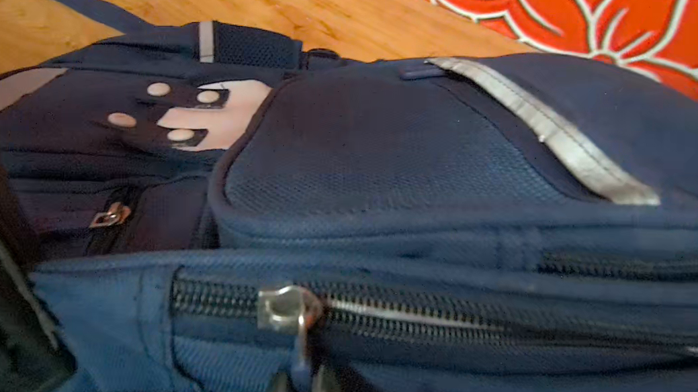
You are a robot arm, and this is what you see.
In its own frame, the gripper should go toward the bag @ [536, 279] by 5.1 centimetres right and 1.7 centimetres up.
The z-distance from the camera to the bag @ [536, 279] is 9.7 centimetres.
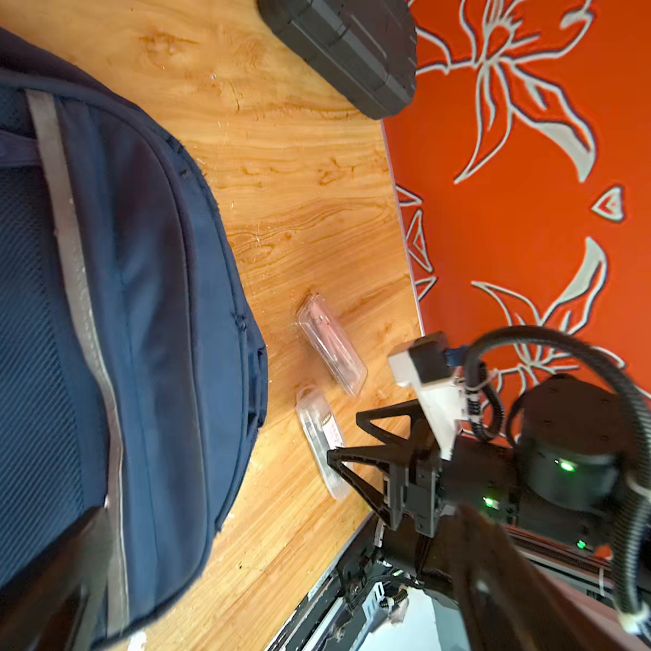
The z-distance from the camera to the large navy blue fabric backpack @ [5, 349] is 17.2 centimetres.
